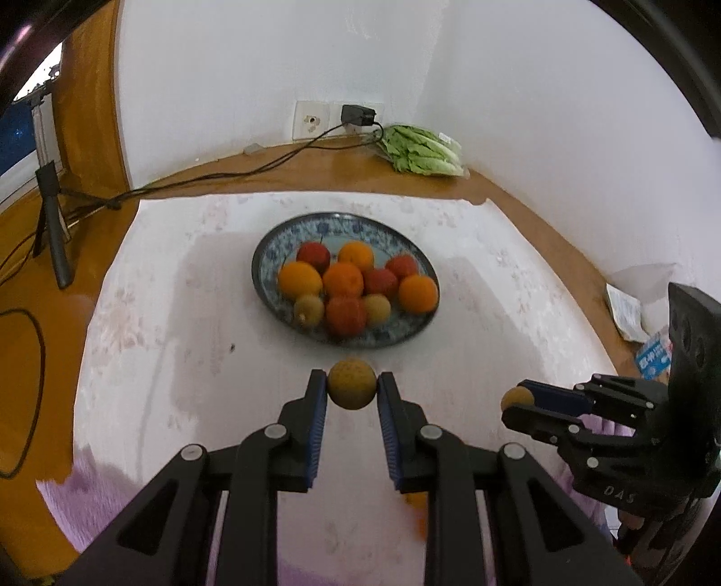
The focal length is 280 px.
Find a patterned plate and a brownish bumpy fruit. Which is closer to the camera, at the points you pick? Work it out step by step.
Patterned plate: pixel (271, 253), depth ≈ 25.3 cm
Brownish bumpy fruit: pixel (352, 384), depth ≈ 11.1 cm
Comparison: 11.1 < 25.3
Closer: brownish bumpy fruit
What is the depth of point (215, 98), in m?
0.315
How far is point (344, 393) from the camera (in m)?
0.110
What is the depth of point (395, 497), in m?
0.152
